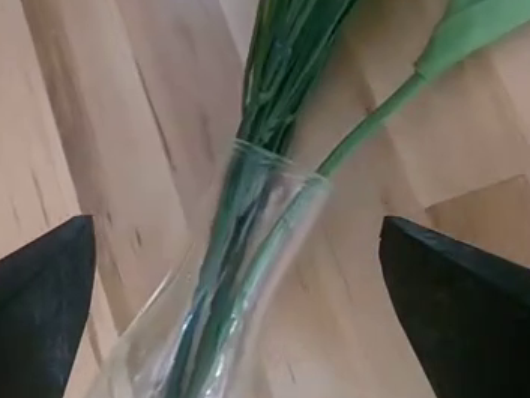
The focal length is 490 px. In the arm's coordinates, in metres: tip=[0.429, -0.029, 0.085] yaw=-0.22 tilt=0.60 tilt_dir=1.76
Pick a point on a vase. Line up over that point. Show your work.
Vase: pixel (179, 367)
Where the gripper would land: (284, 236)
Error right in the image ≈ -0.043 m
Error up in the image ≈ -0.052 m
Image right, in the arm's axes = (cos(yaw), sin(yaw)) = (cos(-0.22), sin(-0.22)) = (0.976, -0.218)
Image up, in the arm's axes = (-sin(yaw), cos(yaw)) = (0.218, 0.976)
Move = error right × image right + error up × image up = -0.043 × (0.976, -0.218) + (-0.052) × (0.218, 0.976) = (-0.053, -0.041) m
New position = tip + move = (0.429, -0.029) + (-0.053, -0.041) = (0.376, -0.070) m
Length of the move = √((-0.053)² + (-0.041)²) = 0.067 m
Lined up to begin with (within 0.02 m)? 0.067 ≥ 0.02, so no
